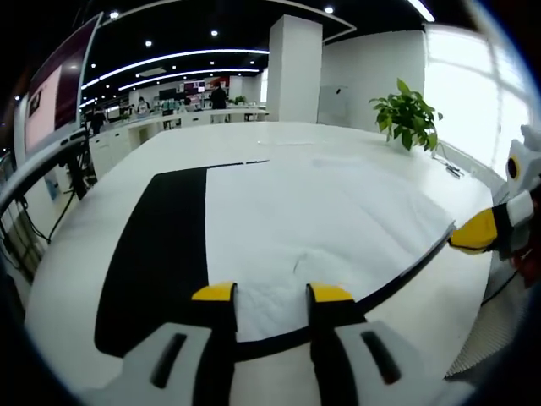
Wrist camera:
Given the point at (356, 301) and the point at (195, 118), return the one farther from the camera.
Answer:
the point at (195, 118)
How far would I have to move to get from the point at (251, 83) to the point at (391, 326) in a straight line (centimeters)?
Answer:
~753.6 cm
Say how far the point at (195, 118) is from the point at (356, 301). (Unit: centimeters)
Answer:
~236.7 cm
Tell me which of the point at (391, 326) and the point at (249, 124) sits nearer to the lens.
Answer:
the point at (391, 326)
